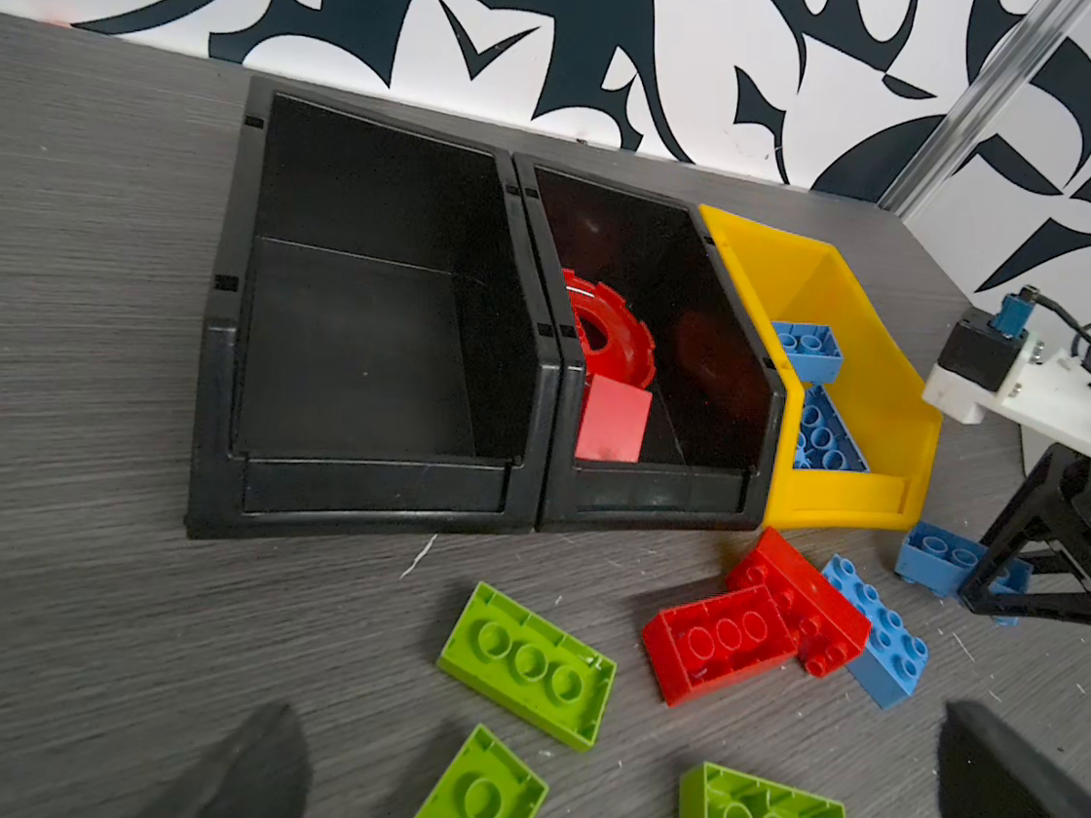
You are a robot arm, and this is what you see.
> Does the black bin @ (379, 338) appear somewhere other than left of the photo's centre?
no
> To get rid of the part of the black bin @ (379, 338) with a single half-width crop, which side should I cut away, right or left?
left
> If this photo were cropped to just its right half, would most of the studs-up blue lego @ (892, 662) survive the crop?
yes
